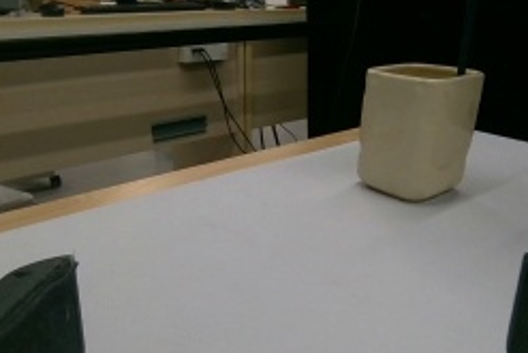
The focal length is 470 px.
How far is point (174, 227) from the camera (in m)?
0.385
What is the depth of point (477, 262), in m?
0.329
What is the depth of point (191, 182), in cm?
47.5
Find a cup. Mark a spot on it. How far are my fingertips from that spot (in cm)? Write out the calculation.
Where the fingertips would meet: pixel (283, 277), depth: about 11.4 cm
Cup: pixel (422, 99), depth: about 37.3 cm
Ahead = object depth - fingertip depth = 37.3 - 11.4 = 25.9 cm
Right of the fingertips: about 13.4 cm
Down from the fingertips: about -12.6 cm
Distance = sqrt(ahead^2 + right^2 + down^2) = sqrt(25.9^2 + 13.4^2 + (-12.6)^2) = 31.8 cm
